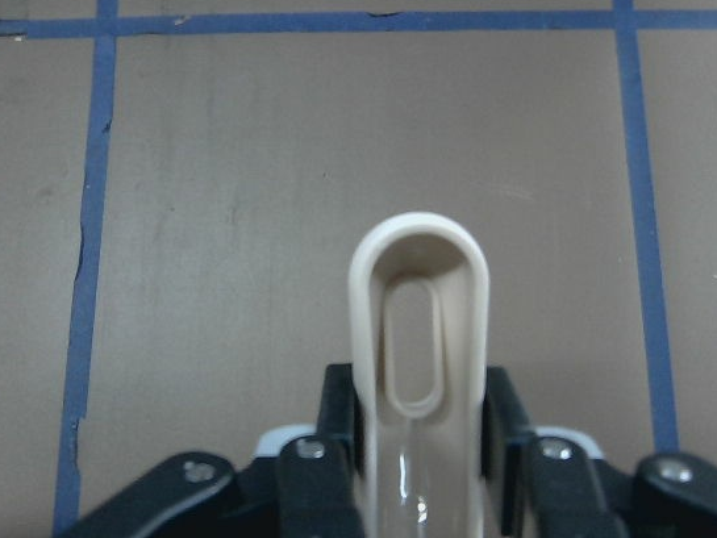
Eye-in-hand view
Input: Can you tell how far the spot at column 86, row 0 is from the camera?
Output: Approximately 286 mm.
Input: Can you tell how far the spot at column 596, row 329 is from the camera?
Output: Approximately 245 mm.
Input: Can you tell how far the spot at column 155, row 153 is from the camera?
Output: Approximately 269 mm.
Input: Can you tell how far the spot at column 369, row 24 is from the camera?
Output: Approximately 278 mm.
Input: Can you tell how far the spot at column 505, row 229 is from the camera?
Output: Approximately 256 mm.
